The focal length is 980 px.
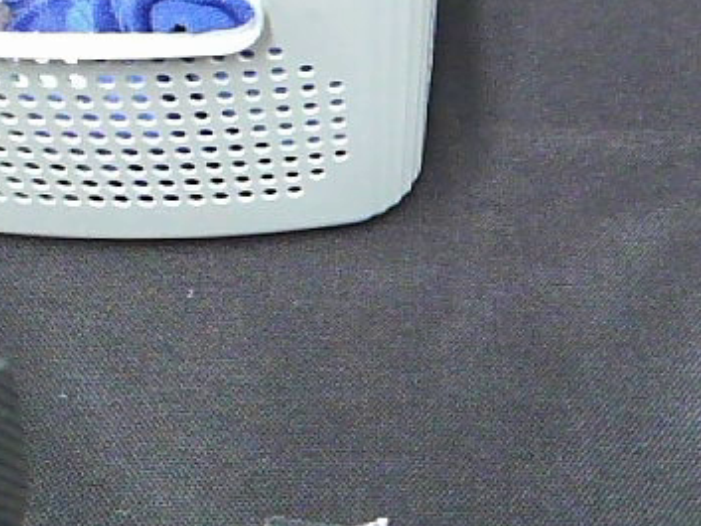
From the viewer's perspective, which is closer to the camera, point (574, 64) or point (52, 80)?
point (52, 80)

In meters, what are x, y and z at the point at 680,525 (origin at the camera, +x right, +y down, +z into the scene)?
(0.120, 0.095, 0.362)

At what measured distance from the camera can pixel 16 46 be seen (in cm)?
34.2

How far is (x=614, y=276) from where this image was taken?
42.3 centimetres

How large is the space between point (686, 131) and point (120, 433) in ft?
0.96

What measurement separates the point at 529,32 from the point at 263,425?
0.26m

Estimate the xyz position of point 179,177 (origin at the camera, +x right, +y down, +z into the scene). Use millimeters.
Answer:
(-69, -35, 403)

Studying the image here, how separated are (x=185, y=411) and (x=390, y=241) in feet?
0.37

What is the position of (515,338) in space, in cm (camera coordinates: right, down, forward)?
(6.9, 3.1, 40.9)

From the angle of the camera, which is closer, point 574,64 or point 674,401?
point 674,401

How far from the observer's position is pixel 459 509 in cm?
37.1

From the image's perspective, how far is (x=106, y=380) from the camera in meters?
0.41

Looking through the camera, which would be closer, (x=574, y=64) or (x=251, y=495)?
(x=251, y=495)

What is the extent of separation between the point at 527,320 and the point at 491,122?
0.11 meters

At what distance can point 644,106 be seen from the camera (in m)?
0.48

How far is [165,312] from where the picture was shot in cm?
42.6

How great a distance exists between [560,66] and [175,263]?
8.62 inches

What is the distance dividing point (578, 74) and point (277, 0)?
0.720 ft

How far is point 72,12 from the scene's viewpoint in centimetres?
34.0

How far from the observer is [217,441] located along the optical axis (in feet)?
1.28

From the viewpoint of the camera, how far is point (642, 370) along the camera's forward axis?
0.40m
